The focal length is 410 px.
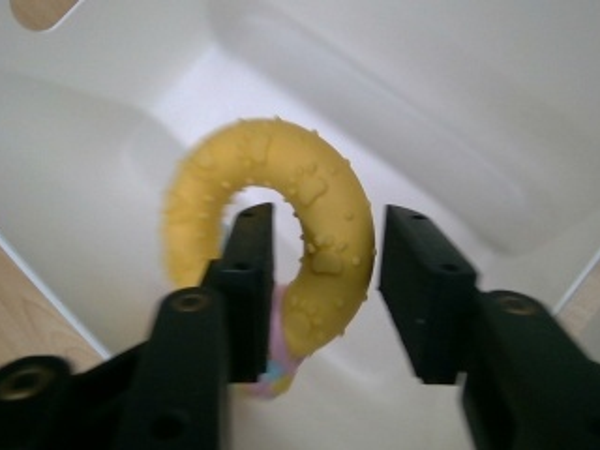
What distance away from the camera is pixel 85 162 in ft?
0.79

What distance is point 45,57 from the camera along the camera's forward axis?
0.20 meters

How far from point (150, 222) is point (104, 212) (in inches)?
1.12

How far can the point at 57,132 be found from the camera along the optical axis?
22.0 centimetres

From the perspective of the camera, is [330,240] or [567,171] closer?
[330,240]

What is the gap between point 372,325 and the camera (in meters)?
0.24

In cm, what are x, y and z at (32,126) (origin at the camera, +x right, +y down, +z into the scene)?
(-13.5, -5.0, 20.4)

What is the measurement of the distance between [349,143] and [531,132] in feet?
0.33

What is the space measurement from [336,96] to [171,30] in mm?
112

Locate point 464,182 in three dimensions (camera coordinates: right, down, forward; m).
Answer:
(0.098, -0.025, 0.244)

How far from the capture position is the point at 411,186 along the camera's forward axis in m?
0.25

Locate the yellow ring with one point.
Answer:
(274,158)

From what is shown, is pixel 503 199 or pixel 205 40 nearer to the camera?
pixel 503 199

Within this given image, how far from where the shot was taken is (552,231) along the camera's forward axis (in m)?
0.23

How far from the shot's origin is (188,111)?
0.28 m

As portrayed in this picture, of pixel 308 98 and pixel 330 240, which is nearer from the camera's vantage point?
pixel 330 240

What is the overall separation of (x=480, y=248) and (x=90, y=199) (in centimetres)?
23.2

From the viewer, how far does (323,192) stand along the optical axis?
0.10 m
